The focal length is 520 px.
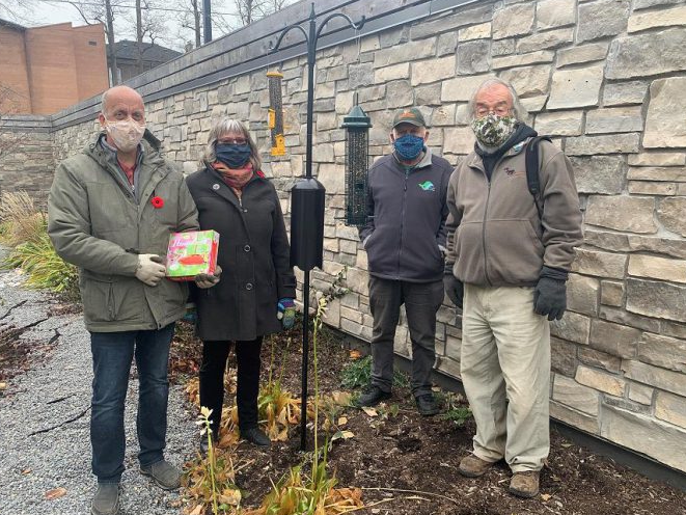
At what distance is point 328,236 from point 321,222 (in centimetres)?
233

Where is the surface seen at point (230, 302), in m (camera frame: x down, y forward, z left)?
(0.25, 2.87, 0.62)

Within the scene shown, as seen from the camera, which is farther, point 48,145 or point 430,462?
point 48,145

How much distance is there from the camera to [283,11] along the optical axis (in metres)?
5.56

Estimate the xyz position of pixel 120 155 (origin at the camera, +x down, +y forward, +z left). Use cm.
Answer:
(-52, 261, 112)

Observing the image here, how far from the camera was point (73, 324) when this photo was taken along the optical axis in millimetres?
5935

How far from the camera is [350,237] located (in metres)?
4.95

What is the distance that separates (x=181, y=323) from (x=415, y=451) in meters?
3.23

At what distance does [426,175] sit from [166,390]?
6.85ft

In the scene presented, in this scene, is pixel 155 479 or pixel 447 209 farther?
pixel 447 209

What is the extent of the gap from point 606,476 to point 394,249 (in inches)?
71.6

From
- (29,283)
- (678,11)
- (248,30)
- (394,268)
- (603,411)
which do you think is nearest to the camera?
(678,11)

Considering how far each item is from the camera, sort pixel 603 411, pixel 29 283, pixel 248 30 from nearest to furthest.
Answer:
pixel 603 411 < pixel 248 30 < pixel 29 283

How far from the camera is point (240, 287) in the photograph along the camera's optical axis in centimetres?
289

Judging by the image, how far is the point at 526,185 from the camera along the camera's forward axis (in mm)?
2583

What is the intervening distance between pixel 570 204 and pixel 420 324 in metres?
1.44

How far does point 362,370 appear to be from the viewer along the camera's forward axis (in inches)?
169

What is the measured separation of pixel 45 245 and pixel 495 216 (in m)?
8.70

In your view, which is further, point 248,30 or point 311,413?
point 248,30

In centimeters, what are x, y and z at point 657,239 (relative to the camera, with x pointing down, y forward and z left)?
(-9, 269, -164)

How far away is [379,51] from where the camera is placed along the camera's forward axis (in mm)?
4412

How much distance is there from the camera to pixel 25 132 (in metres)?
15.9

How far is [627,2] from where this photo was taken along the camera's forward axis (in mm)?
2726
